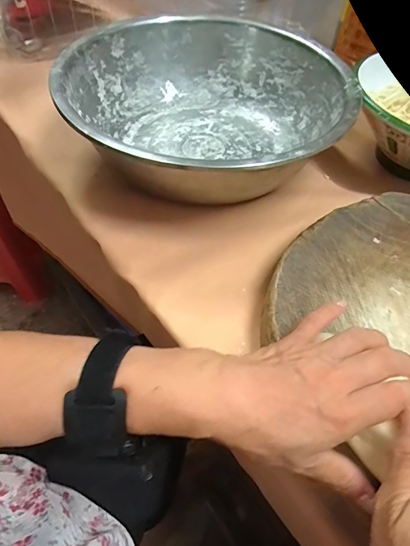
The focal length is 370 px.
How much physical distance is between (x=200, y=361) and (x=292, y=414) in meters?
0.06

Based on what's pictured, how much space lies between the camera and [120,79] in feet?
1.69

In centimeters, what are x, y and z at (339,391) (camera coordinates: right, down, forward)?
(8.2, 7.2, 22.2)

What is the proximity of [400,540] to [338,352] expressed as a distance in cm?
10.0

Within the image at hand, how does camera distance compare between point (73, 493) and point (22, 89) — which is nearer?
point (73, 493)

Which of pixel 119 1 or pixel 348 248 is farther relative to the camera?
pixel 119 1

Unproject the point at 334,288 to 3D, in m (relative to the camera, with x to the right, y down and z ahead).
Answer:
(0.117, 0.014, 0.331)

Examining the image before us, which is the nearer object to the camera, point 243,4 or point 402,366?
point 402,366

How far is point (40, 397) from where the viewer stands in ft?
0.69

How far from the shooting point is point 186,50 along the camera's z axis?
552 mm

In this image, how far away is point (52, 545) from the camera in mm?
263

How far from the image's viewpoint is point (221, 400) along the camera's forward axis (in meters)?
0.21

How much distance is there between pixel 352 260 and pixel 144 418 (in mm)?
245

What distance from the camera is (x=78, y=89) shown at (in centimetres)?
44.5

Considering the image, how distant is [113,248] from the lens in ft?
1.29

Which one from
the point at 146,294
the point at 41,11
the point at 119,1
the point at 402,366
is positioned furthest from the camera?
the point at 119,1

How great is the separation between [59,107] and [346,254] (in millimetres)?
323

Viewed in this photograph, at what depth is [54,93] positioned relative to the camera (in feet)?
1.25

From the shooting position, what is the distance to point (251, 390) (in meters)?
0.22

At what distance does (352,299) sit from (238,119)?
35.6cm

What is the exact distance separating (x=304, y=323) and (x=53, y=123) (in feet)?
1.52

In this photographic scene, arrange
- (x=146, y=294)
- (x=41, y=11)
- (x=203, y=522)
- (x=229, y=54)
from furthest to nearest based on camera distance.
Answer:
(x=203, y=522), (x=41, y=11), (x=229, y=54), (x=146, y=294)

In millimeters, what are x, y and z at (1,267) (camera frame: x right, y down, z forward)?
(-590, -15, 1064)
